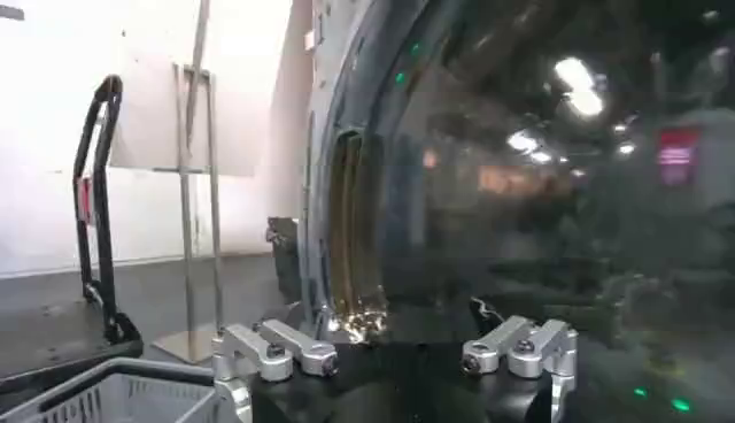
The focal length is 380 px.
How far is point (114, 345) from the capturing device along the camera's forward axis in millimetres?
969

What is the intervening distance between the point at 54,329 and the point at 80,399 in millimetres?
495

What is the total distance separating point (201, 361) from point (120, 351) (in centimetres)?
41.2

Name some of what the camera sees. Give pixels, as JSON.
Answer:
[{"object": "dryer door", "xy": [540, 195]}]

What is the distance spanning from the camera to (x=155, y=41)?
1.246 metres

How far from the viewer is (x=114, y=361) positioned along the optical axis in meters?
0.795

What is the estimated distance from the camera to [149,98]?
127.9 centimetres

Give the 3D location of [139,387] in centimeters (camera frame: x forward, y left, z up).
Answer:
(77.0, 47.6, -34.5)

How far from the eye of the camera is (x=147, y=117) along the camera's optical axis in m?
1.288

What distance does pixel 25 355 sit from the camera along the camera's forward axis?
3.058 ft

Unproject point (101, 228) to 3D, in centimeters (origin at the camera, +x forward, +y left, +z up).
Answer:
(94.9, 68.1, -2.3)

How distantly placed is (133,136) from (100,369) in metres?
0.811

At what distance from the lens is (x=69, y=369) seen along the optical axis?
888mm

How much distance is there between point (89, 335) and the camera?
3.435 feet
